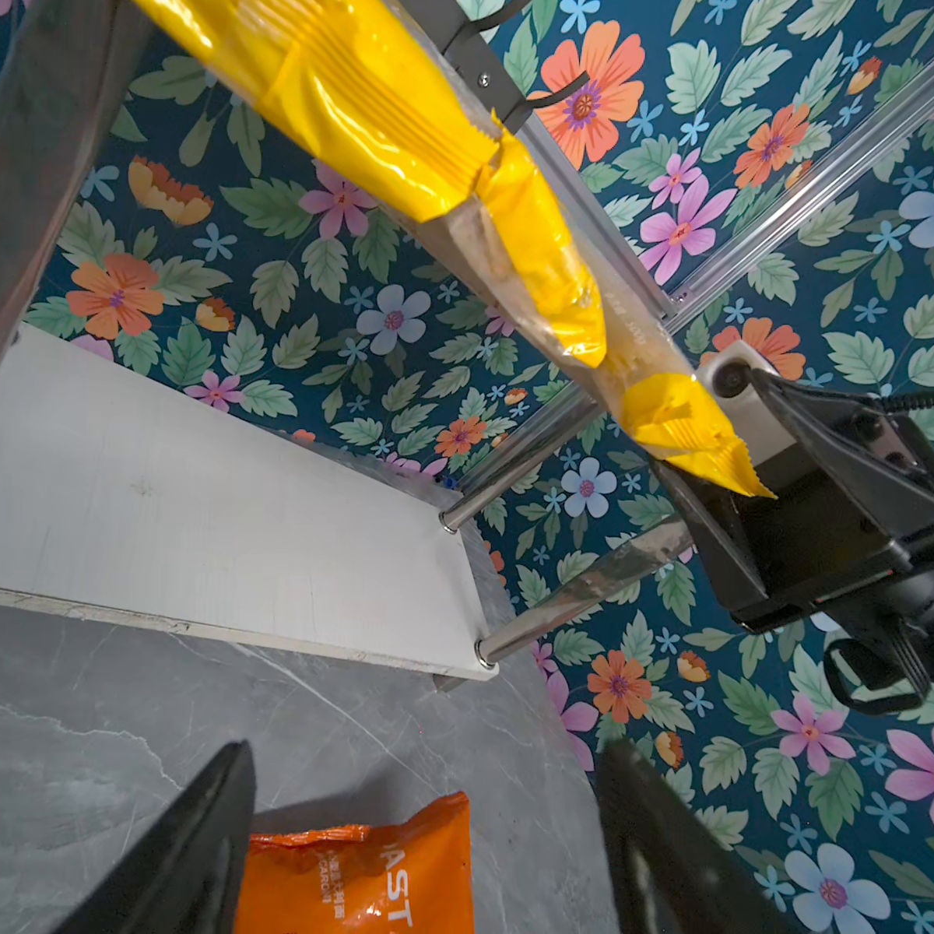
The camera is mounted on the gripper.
The remaining forward travel before the fingers are even with the orange bag near [377, 880] is thirteen centimetres.
The remaining forward travel before the fingers are even with the long yellow spaghetti pack near [335, 66] is six centimetres.
For alignment with the orange bag near [377, 880], the direction of travel is left.
To bring the tool in line with the long yellow spaghetti pack near [335, 66], nudge it left.
